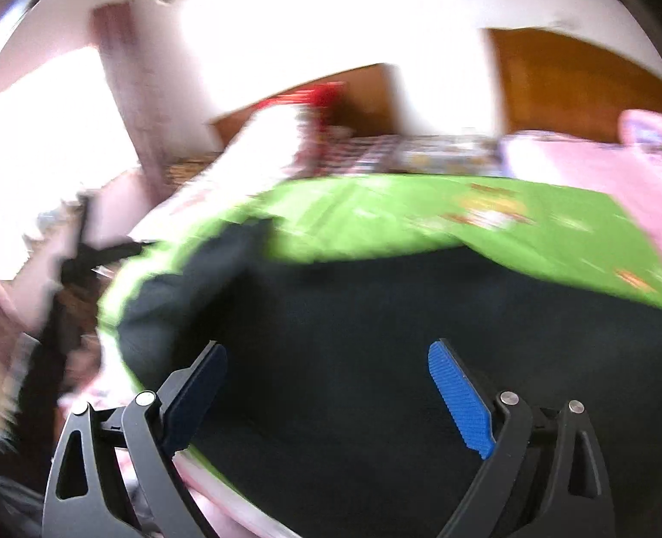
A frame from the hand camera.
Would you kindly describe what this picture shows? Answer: A two-fingered gripper with blue pads is held over a dark cloth on a bed with a bright green cover, in a room with wooden headboards and a bright window.
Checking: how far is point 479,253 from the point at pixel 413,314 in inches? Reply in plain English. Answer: Measured in 3D, the distance from point 479,253 to the point at pixel 413,314 is 3.8 in.
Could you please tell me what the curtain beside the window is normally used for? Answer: A curtain is normally used to block light and give privacy at a window.
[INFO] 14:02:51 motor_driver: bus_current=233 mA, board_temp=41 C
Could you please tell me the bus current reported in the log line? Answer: 233 mA
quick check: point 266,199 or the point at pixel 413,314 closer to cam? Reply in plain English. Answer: Point 266,199 and the point at pixel 413,314 differ in depth, and the closer of them is the point at pixel 413,314.
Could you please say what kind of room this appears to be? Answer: A bedroom
